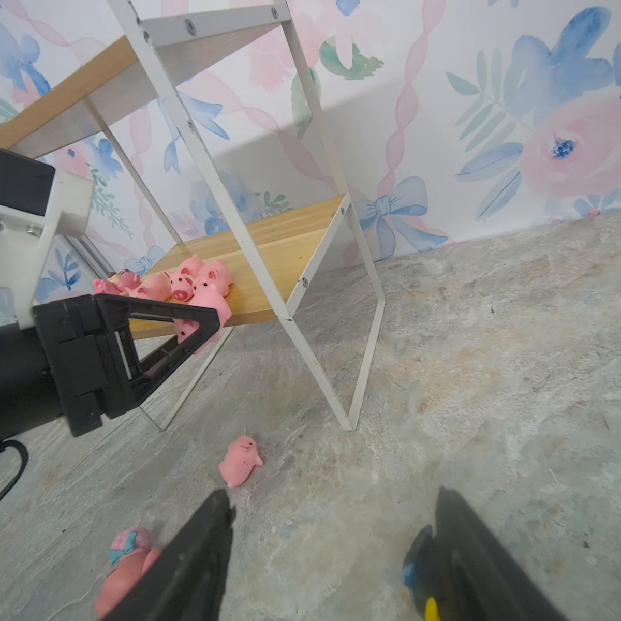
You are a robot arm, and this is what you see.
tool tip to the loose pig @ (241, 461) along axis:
19.3 cm
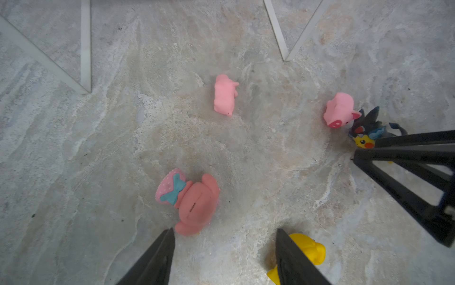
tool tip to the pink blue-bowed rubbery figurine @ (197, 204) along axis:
4.7 cm
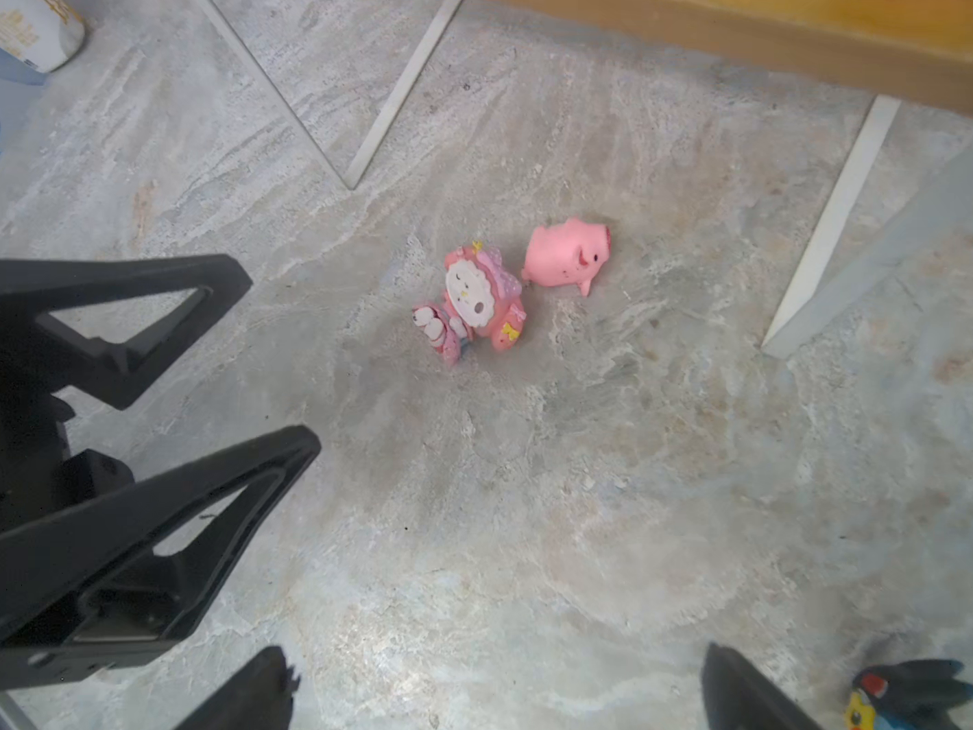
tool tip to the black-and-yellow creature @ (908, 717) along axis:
4.1 cm
